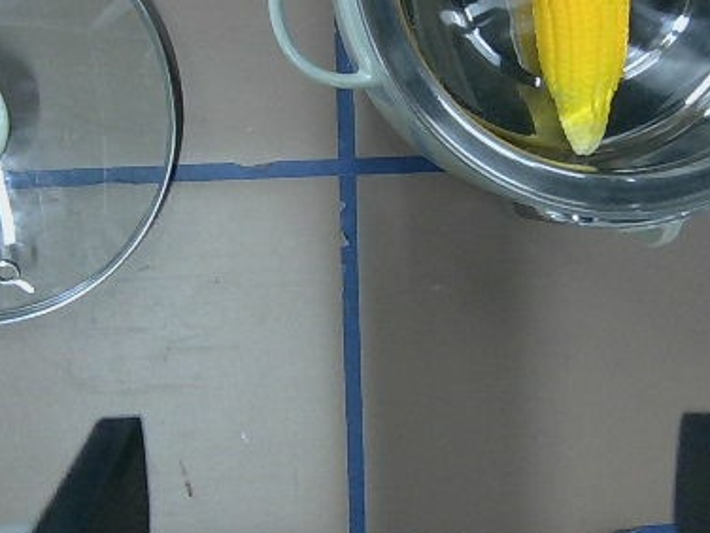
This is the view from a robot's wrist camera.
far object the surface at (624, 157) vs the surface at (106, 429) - the surface at (624, 157)
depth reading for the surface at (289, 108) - 49.5 cm
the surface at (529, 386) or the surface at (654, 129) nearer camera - the surface at (654, 129)
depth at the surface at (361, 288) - 52.0 cm
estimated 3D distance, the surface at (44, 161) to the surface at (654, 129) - 33.2 cm
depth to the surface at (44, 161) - 49.6 cm
